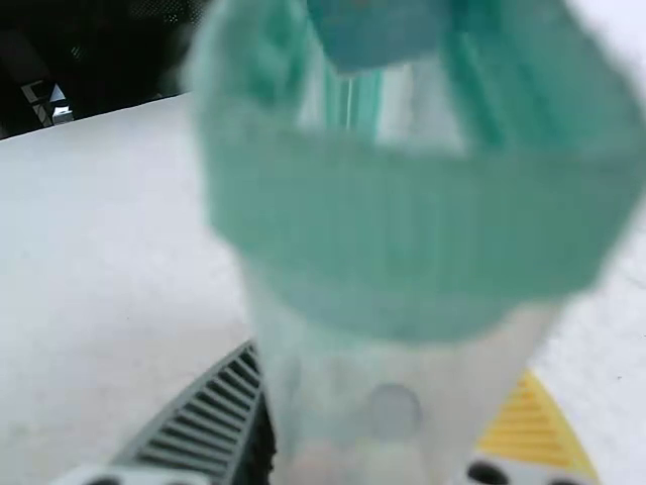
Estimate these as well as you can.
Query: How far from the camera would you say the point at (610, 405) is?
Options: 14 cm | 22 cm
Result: 22 cm
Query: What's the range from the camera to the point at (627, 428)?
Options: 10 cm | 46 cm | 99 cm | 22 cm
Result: 22 cm
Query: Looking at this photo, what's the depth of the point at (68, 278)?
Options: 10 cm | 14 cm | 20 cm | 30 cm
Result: 30 cm
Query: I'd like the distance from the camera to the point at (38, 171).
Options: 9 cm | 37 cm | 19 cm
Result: 37 cm
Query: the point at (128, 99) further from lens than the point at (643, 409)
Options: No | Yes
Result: Yes
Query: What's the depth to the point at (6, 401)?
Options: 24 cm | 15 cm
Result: 24 cm
